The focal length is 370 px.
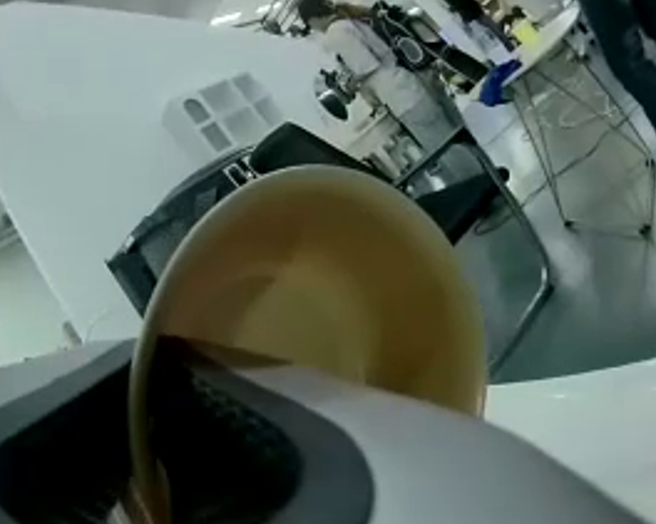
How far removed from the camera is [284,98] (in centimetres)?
370.2

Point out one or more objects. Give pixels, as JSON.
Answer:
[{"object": "bowl", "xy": [341, 279]}]

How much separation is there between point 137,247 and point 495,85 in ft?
4.892

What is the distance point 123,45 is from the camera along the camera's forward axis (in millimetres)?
2645

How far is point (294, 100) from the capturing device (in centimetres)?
378.9

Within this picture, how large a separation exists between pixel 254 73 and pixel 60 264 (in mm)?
3013

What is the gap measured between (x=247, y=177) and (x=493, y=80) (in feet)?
3.059

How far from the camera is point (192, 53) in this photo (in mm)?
3133

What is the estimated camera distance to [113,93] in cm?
245.7

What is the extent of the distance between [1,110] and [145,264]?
1079mm

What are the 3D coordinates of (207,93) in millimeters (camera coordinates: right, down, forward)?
(-951, -1426, 2887)

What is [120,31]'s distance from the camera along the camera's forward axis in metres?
2.671

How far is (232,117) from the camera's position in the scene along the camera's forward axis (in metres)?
2.990

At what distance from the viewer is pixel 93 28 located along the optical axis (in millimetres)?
2479

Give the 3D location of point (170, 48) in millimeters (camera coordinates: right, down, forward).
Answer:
(-1380, -2025, 2979)
